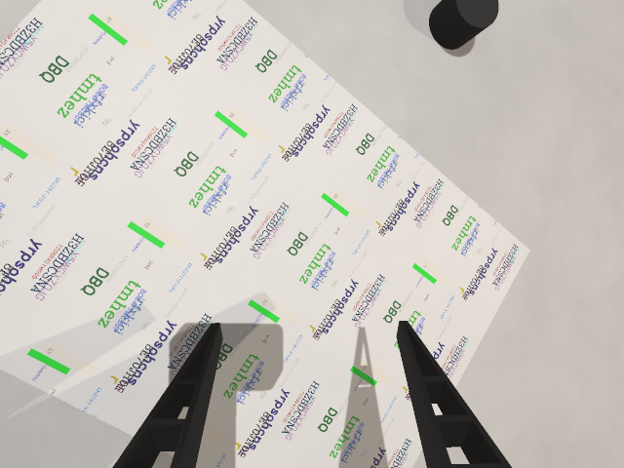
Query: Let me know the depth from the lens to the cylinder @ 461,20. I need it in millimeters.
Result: 205 mm
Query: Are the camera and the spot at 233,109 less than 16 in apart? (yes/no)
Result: yes
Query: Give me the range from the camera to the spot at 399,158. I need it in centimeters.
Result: 21.9 cm
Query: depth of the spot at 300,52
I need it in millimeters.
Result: 202 mm
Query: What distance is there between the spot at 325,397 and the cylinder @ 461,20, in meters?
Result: 0.223 m
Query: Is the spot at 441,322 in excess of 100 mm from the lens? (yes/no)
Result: yes
